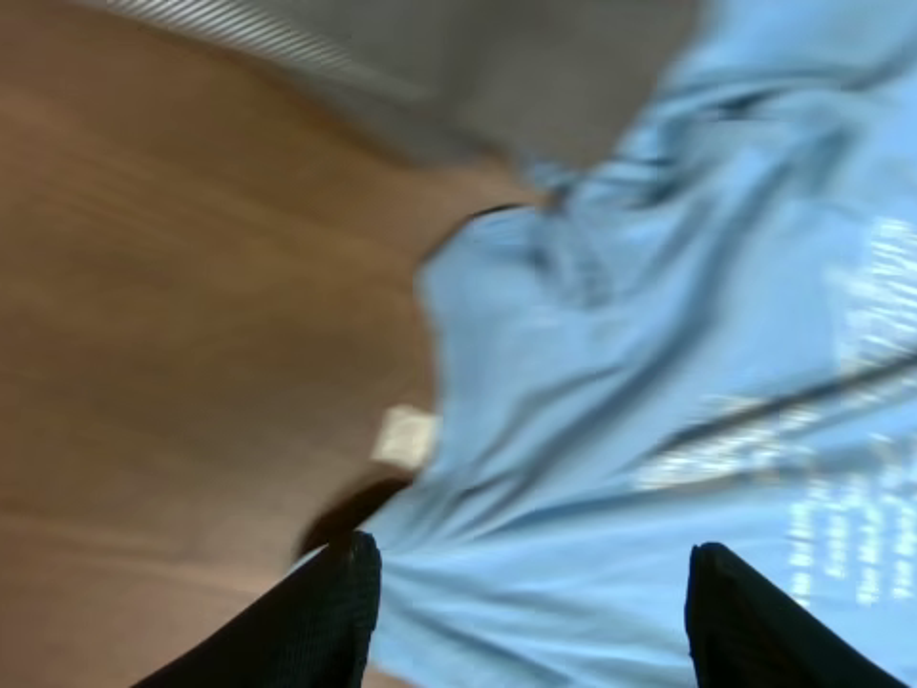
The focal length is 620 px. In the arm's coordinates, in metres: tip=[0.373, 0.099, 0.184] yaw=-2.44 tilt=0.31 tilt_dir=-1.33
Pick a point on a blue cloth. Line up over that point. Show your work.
Blue cloth: pixel (791, 360)
Spot straight below the gripper: (476, 344)
Gap right in the image ≈ 0.153 m
Gap up in the image ≈ -0.010 m
Image right, in the arm's axes = (cos(yaw), sin(yaw)) = (cos(-2.44), sin(-2.44)) = (-0.764, -0.645)
Image up, in the arm's axes = (-sin(yaw), cos(yaw)) = (0.645, -0.764)
Move = gap right × image right + gap up × image up = 0.153 × (-0.764, -0.645) + (-0.010) × (0.645, -0.764) = (-0.123, -0.091) m
Target = tip + move = (0.373, 0.099) + (-0.123, -0.091) = (0.250, 0.008) m
Length of the move = √((-0.123)² + (-0.091)²) = 0.153 m
Already lined up (within 0.02 m)? 0.153 ≥ 0.02, so no
